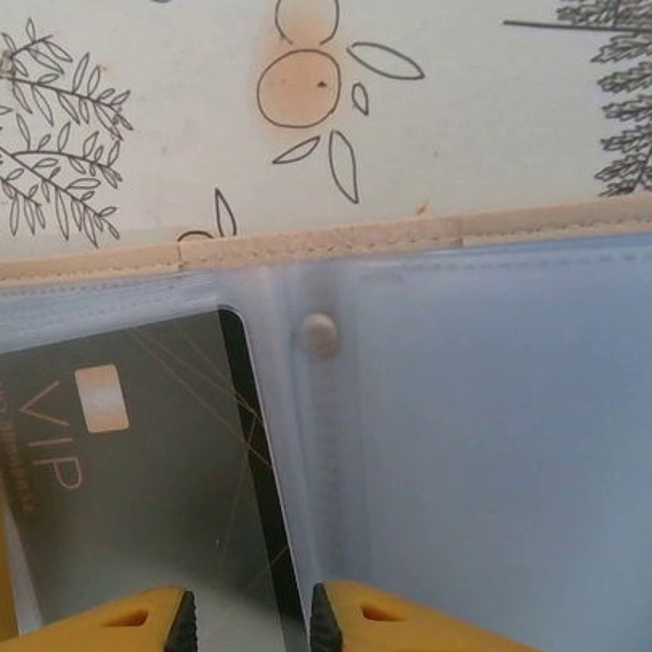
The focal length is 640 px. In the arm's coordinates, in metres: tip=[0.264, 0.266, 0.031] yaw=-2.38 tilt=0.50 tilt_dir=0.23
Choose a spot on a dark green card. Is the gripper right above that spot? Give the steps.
Dark green card: pixel (137, 466)
Going straight down, the gripper lands at: (291, 570)
Offset right in the picture ≈ -0.028 m
Offset up in the picture ≈ 0.016 m
Picture right, in the arm's axes = (cos(yaw), sin(yaw)) = (cos(-2.38), sin(-2.38)) = (-0.724, -0.690)
Picture up, in the arm's axes = (-sin(yaw), cos(yaw)) = (0.690, -0.724)
Move = offset right · picture right + offset up · picture up = -0.028 · (-0.724, -0.690) + 0.016 · (0.690, -0.724) = (0.031, 0.008) m
New position = tip + move = (0.264, 0.266) + (0.031, 0.008) = (0.295, 0.274) m
Distance to move = √(0.031² + 0.008²) = 0.032 m
Lined up (within 0.02 m)? 0.032 ≥ 0.02, so no
